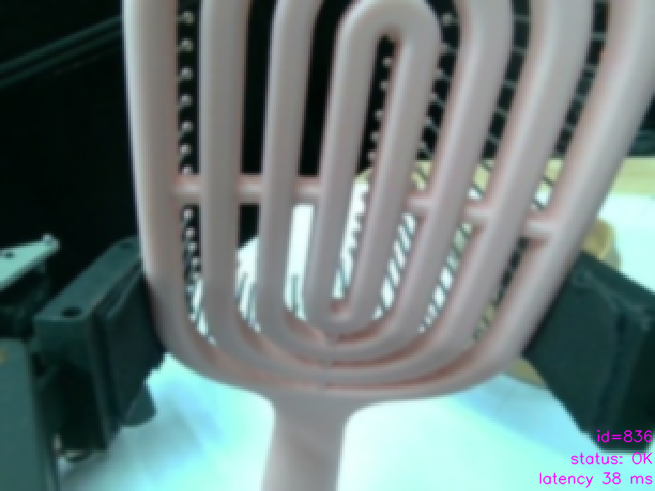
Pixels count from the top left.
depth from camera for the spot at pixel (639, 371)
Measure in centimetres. Its depth is about 7.0 cm.
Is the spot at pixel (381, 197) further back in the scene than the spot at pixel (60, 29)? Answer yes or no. no
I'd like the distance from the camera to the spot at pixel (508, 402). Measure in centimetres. I'd say 25.0 cm.
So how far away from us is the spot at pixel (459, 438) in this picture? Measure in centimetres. Looks like 24.2 cm.
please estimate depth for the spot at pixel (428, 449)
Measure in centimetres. 24.4 cm.
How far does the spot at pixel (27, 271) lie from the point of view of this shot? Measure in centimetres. 26.6 cm.
